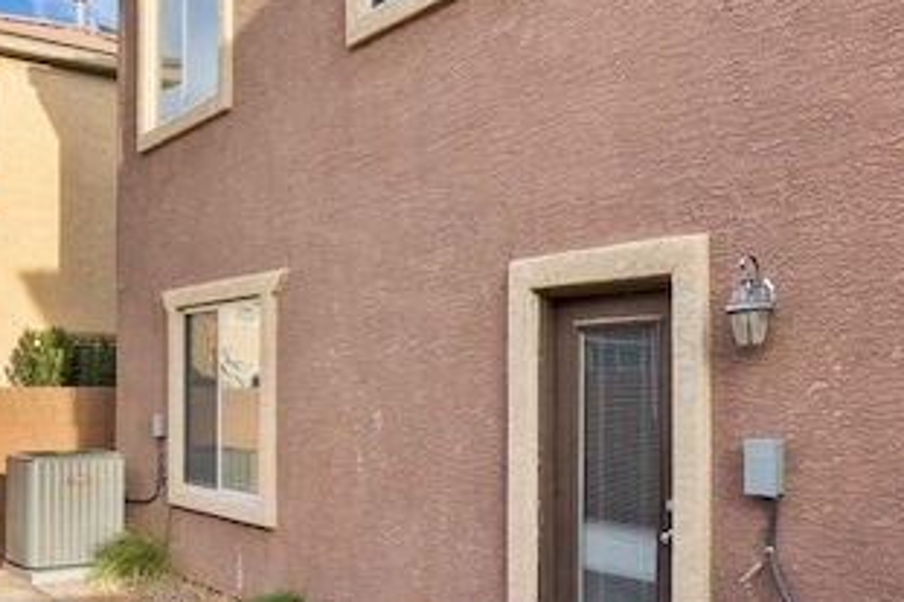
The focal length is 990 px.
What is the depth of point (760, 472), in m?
4.375
